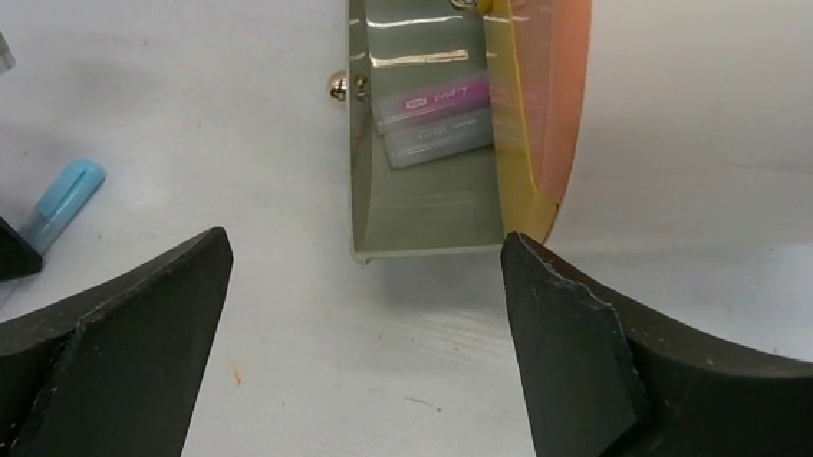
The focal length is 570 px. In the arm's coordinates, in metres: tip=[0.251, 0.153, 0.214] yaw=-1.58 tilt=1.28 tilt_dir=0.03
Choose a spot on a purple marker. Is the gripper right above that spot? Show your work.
Purple marker: pixel (434, 102)
Where the gripper would land: (424, 337)
Gap right in the image ≈ 0.012 m
Gap up in the image ≈ 0.134 m
Image right, in the arm's axes = (cos(yaw), sin(yaw)) = (cos(-1.58), sin(-1.58)) = (-0.009, -1.000)
Image up, in the arm's axes = (-sin(yaw), cos(yaw)) = (1.000, -0.009)
Move = gap right × image right + gap up × image up = 0.012 × (-0.009, -1.000) + 0.134 × (1.000, -0.009) = (0.134, -0.013) m
New position = tip + move = (0.251, 0.153) + (0.134, -0.013) = (0.385, 0.140) m
Distance to move = √(0.134² + (-0.013)²) = 0.135 m
Lined up (within 0.02 m)? 0.135 ≥ 0.02, so no
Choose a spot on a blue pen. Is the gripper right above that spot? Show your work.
Blue pen: pixel (82, 176)
Where the gripper would land: (424, 337)
Gap right in the image ≈ -0.232 m
Gap up in the image ≈ 0.107 m
Image right, in the arm's axes = (cos(yaw), sin(yaw)) = (cos(-1.58), sin(-1.58)) = (-0.009, -1.000)
Image up, in the arm's axes = (-sin(yaw), cos(yaw)) = (1.000, -0.009)
Move = gap right × image right + gap up × image up = -0.232 × (-0.009, -1.000) + 0.107 × (1.000, -0.009) = (0.109, 0.231) m
New position = tip + move = (0.251, 0.153) + (0.109, 0.231) = (0.360, 0.384) m
Distance to move = √(0.109² + 0.231²) = 0.255 m
Lined up (within 0.02 m)? 0.255 ≥ 0.02, so no
